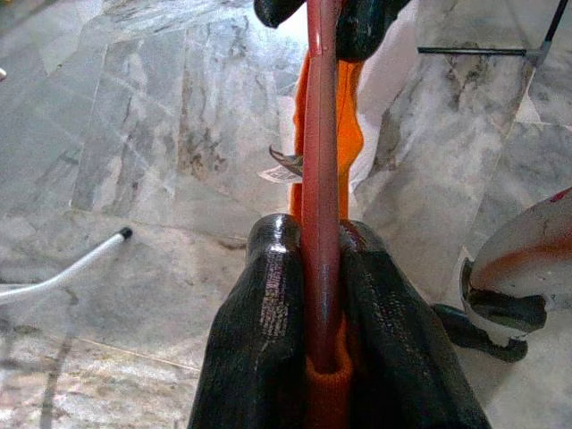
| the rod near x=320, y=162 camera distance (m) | 0.085 |
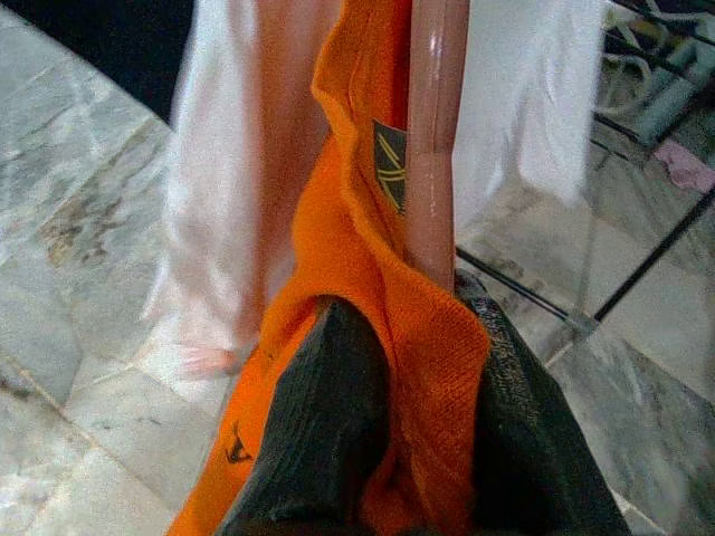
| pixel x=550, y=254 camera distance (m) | 1.031 |
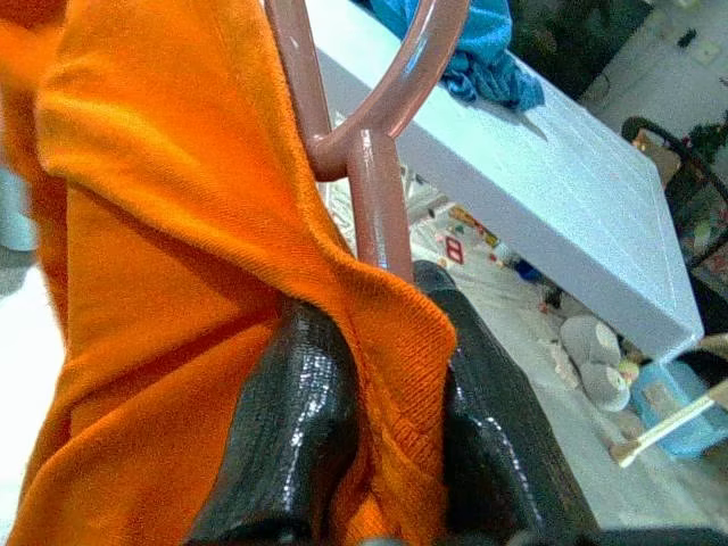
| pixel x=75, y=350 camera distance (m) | 0.106 |
